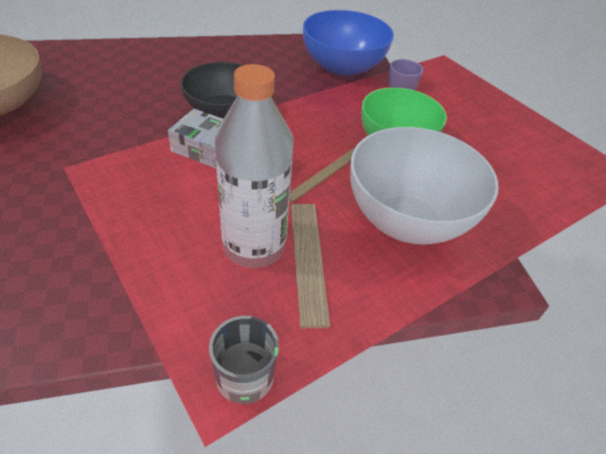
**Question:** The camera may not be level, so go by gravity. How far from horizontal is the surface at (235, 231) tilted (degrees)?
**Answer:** 90

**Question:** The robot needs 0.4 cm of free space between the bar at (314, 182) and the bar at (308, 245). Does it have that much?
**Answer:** Yes.

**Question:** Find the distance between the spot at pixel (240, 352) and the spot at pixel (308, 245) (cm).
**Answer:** 13.6

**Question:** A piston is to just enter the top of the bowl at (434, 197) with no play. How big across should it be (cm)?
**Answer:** 14.1

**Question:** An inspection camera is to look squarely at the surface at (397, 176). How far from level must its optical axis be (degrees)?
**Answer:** 41

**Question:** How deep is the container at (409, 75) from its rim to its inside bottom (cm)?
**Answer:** 2.5

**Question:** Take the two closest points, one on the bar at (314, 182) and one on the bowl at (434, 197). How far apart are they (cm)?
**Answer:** 5.5

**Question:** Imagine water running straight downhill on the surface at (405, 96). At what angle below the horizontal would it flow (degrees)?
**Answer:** 82

